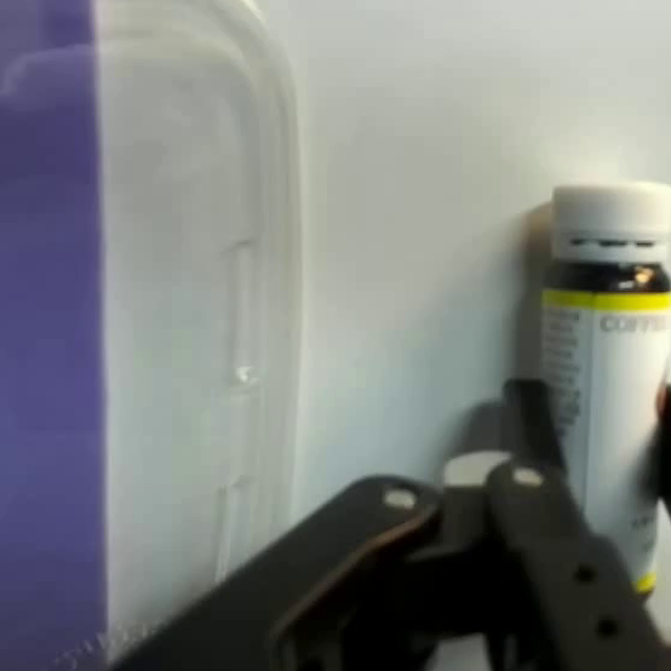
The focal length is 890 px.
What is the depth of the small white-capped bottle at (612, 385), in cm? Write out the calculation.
Physical span ~ 2.3 cm
Edges: (540, 380), (664, 389)
Span in the image = sqrt((664 - 540)**2 + (389 - 380)**2) = 124 px
Depth = focal length * physical span / span in the image = 890 * 2.3 / 124 = 16.5 cm
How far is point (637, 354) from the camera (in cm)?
15.8
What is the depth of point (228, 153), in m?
0.168
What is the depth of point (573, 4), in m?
0.171
